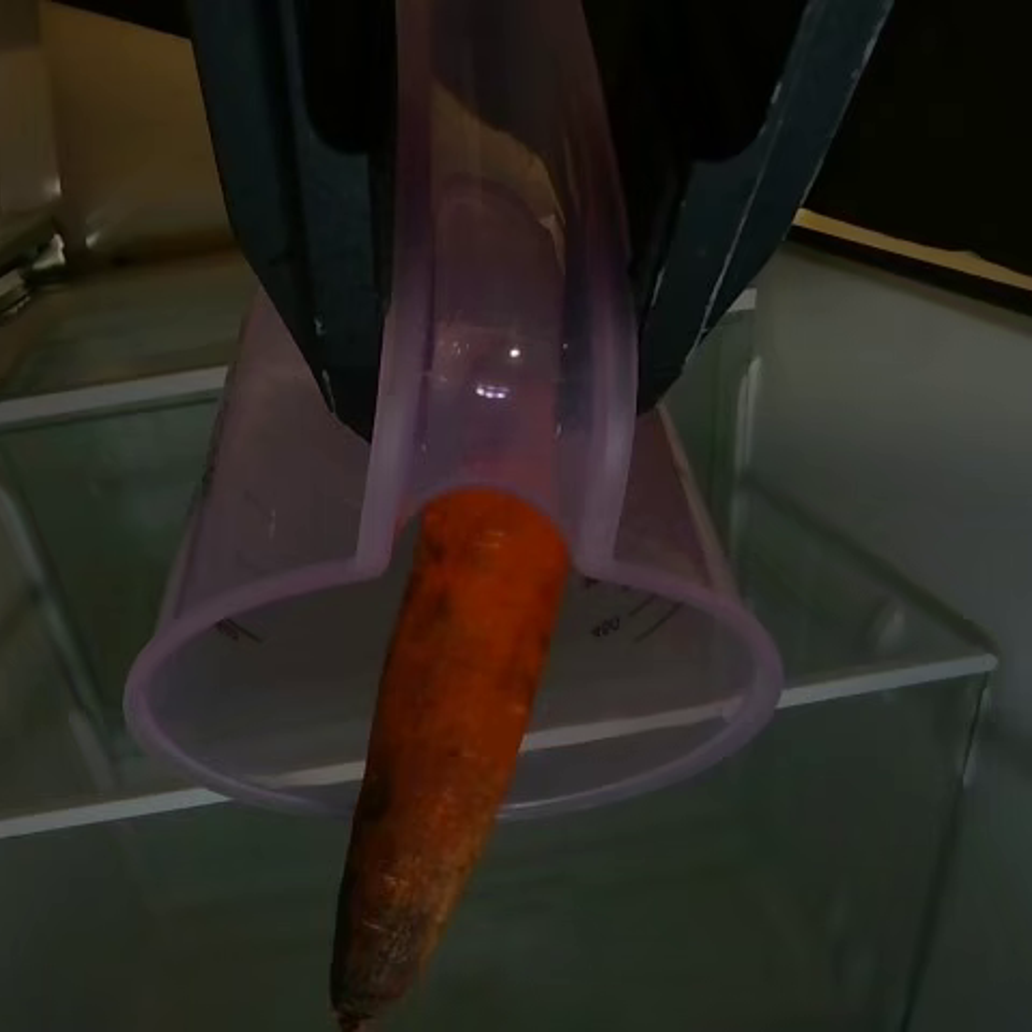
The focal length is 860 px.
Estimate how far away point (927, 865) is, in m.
0.396
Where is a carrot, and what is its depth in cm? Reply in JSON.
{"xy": [482, 600], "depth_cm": 9.0}
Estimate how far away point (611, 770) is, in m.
0.135
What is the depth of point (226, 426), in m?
0.114
